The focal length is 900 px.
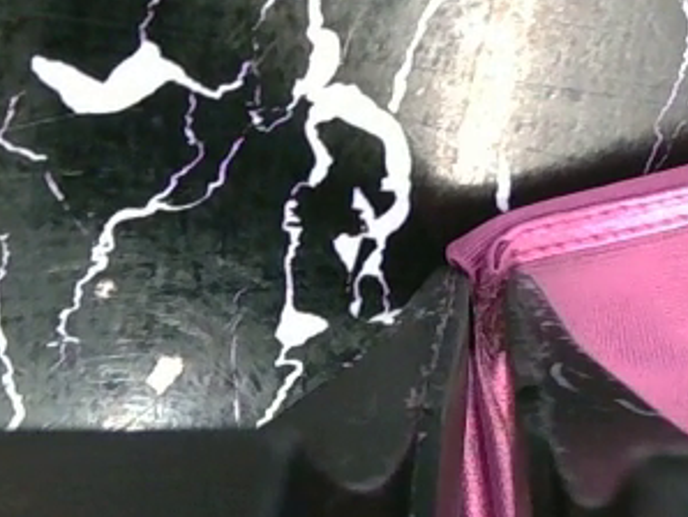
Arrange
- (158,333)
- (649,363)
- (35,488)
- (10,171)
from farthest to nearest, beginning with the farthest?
(649,363), (158,333), (10,171), (35,488)

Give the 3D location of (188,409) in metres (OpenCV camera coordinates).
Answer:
(-0.024, 0.023, 0.149)

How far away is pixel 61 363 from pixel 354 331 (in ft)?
0.143

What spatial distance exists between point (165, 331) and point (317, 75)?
0.146 feet

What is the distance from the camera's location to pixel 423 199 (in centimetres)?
14.1

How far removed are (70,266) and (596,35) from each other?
8.3 cm

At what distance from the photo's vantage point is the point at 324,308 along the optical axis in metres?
0.146

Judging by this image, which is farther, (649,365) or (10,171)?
(649,365)

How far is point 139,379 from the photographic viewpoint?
5.62 inches

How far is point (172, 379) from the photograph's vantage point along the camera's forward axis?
0.474 feet

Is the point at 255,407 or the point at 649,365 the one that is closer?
the point at 255,407

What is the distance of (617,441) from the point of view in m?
0.078

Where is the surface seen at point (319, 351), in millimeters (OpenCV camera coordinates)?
(-3, 15, 151)

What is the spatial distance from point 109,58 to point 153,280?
3.4cm

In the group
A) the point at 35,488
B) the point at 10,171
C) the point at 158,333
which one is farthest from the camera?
the point at 158,333

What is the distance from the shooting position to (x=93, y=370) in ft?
0.457

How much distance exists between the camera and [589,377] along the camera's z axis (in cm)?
9.6

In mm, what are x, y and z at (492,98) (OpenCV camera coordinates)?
(23, -24, 134)

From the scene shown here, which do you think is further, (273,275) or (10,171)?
(273,275)

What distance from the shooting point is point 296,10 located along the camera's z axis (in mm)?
117

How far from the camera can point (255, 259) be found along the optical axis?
137mm

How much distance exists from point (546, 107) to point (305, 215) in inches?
1.61

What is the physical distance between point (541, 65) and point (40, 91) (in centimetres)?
6.9
